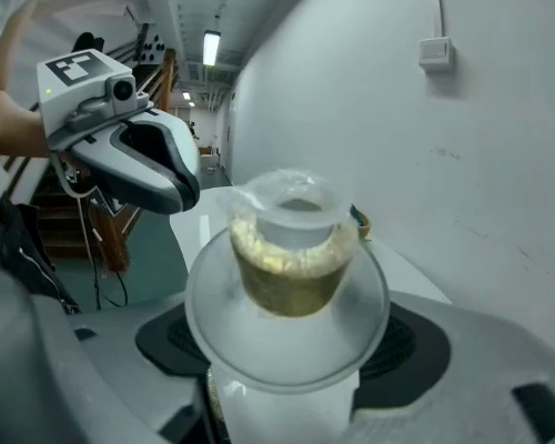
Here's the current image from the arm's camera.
Is it more than 7 metres from the camera to point column 207, row 69? (yes/no)
no

Is point column 248, row 73 more distant from the camera than 1 metre? (yes/no)
yes

How far off is point column 248, row 73 from point column 199, row 208? In m, please.
about 2.61 metres

Which of the two, point column 158, row 76 or point column 199, row 208, is further from the camera?
point column 158, row 76

